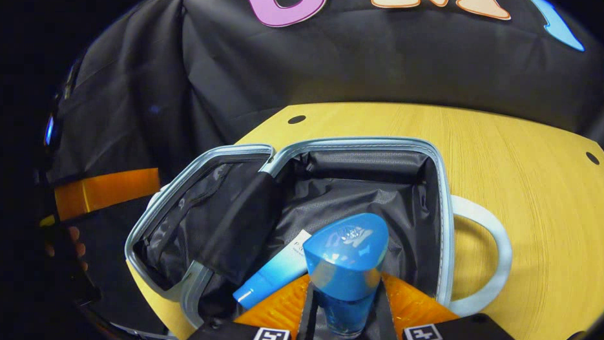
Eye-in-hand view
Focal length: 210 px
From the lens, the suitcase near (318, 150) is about 0.325 m away.
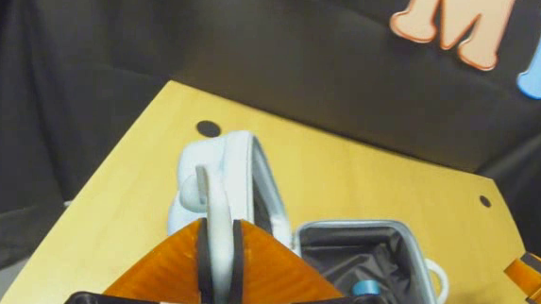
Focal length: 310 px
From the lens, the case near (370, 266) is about 0.468 m away.
